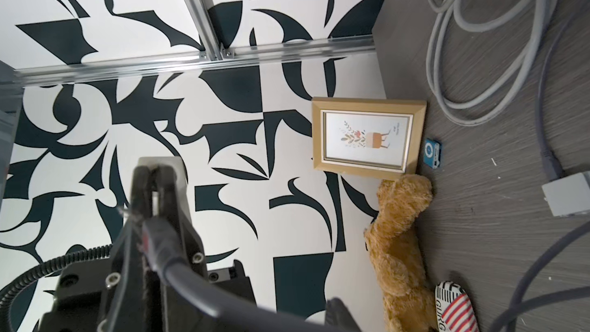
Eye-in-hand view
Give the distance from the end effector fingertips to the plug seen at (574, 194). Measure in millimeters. Approx. 280 mm.
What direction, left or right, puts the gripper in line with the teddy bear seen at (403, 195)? Right.
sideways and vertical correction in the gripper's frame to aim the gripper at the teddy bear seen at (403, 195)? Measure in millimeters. Right by 202 mm / down by 170 mm.
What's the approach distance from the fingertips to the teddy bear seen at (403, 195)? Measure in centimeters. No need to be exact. Approx. 31 cm.
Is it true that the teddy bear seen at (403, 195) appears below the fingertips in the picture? No.
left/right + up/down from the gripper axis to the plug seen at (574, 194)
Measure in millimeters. Right by 245 mm / down by 41 mm.
